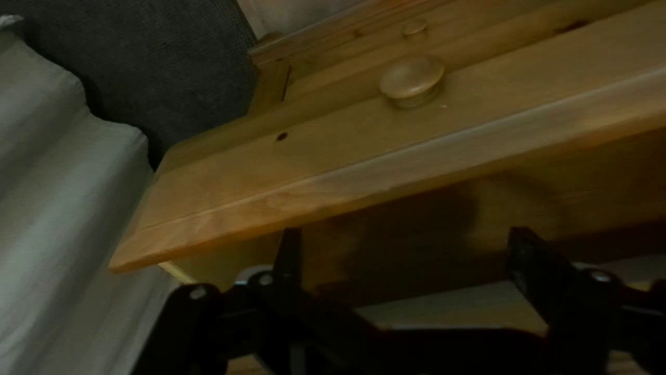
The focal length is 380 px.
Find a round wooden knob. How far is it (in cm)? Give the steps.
Position in the image: (413, 80)
Opposite edges: (391, 102), (432, 56)
Size in the image = √((432 - 391)² + (102 - 56)²) = 62 px
Actual size ≈ 4.3 cm
Distance from the camera = focal length × actual size / size in the image = 380 × 4.3 / 62 = 26.4 cm
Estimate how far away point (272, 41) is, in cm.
85.3
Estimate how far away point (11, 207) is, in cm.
73.6
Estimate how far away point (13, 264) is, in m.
0.692
